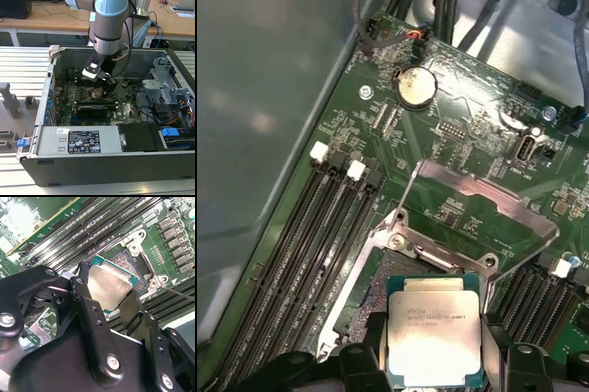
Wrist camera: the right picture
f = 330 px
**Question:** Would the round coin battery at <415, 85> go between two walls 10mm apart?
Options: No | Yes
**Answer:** No

